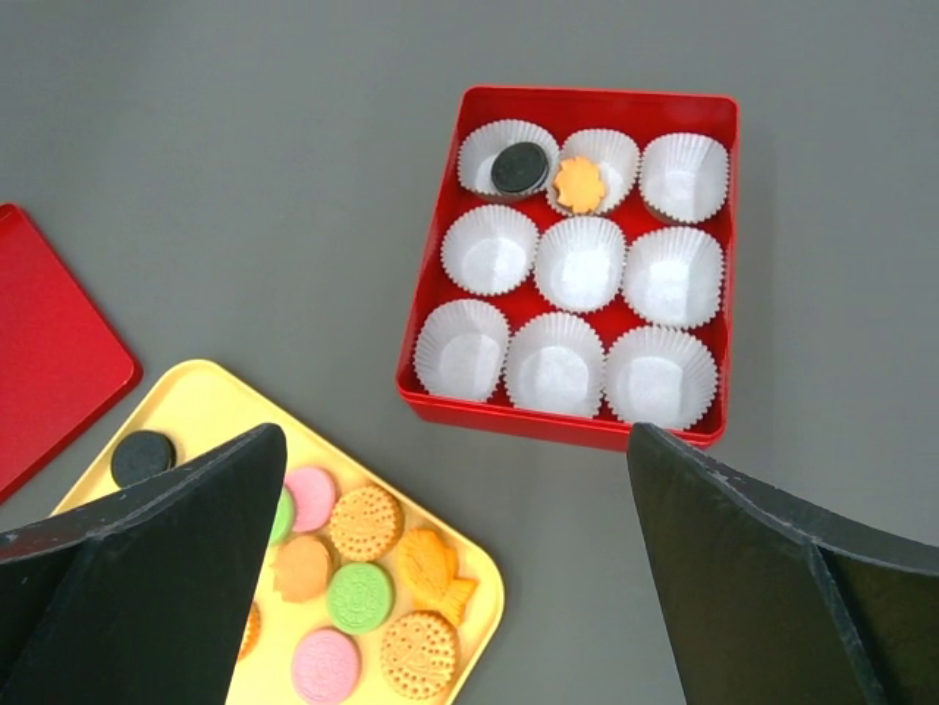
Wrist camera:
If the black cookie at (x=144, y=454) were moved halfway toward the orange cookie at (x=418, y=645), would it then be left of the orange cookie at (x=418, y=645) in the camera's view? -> Yes.
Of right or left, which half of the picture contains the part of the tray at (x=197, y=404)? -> Left.
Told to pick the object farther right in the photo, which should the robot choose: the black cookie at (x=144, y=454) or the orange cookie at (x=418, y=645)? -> The orange cookie.
